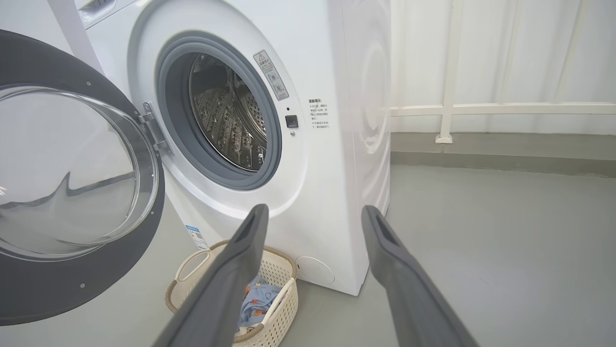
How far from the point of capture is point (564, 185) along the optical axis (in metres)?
0.819

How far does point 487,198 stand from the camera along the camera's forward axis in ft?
2.770

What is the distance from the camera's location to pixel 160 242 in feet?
3.169

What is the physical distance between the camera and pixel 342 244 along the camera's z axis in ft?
1.649

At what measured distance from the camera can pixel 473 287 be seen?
22.68 inches

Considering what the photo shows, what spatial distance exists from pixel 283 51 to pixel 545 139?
1.269 metres

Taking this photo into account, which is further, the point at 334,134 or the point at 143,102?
the point at 143,102

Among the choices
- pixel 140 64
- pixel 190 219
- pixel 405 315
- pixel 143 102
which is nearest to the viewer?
pixel 405 315

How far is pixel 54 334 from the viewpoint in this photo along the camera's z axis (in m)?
0.659

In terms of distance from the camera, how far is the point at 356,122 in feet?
1.397

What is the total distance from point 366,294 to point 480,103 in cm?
100.2

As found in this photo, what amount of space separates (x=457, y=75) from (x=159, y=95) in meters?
1.153

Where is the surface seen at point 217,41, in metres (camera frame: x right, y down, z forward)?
(-0.153, -0.258, 0.401)

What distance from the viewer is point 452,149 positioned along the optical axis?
1.064 metres

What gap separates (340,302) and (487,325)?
1.072 feet

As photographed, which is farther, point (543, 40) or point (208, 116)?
point (543, 40)

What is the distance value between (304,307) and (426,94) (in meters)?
1.079

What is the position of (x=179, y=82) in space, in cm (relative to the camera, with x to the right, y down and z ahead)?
(-29.8, -25.7, 54.7)

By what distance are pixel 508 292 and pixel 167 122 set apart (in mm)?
923

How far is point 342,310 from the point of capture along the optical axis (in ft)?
1.936

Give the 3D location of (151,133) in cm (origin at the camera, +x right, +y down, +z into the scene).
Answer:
(-39.1, -14.8, 58.9)

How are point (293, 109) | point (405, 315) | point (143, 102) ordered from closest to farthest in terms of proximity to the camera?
point (405, 315) → point (293, 109) → point (143, 102)

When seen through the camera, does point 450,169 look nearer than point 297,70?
No
